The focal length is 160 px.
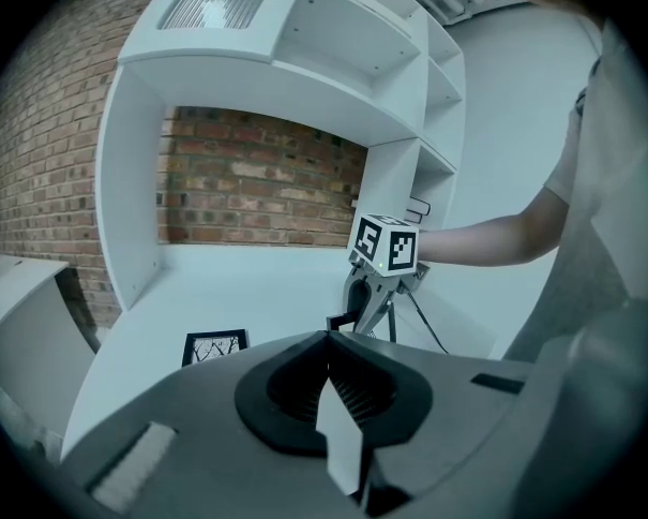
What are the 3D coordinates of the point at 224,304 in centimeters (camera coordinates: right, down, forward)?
(-24.5, 11.1, 35.8)

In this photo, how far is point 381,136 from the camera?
42.1cm

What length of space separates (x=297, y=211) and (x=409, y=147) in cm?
44.9

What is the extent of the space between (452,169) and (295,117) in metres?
0.588

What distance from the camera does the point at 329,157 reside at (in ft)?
1.879

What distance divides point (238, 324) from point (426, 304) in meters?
0.597

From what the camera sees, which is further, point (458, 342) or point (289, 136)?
point (289, 136)

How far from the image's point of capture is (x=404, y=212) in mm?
436

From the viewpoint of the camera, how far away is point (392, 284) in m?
0.217

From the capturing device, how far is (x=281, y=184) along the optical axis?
21.59 inches

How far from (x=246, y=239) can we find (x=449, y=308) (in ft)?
2.664

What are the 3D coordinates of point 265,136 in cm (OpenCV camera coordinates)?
(-20.3, -41.8, 45.3)

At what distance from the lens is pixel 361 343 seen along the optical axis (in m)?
0.094

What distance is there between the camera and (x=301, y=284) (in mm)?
516

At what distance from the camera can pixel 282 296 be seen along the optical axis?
0.438 m

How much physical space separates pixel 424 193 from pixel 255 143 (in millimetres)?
702

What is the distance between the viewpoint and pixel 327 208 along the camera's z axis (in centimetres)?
66.2

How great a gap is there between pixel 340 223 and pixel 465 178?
0.559 metres

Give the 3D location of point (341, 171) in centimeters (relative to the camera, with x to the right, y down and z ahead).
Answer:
(7.1, -36.7, 61.6)

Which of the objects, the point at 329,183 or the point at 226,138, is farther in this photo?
the point at 329,183

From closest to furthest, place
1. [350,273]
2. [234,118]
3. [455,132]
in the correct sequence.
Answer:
[350,273], [234,118], [455,132]

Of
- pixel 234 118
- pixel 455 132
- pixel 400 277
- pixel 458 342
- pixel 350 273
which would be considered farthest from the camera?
pixel 455 132

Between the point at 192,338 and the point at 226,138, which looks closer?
the point at 192,338
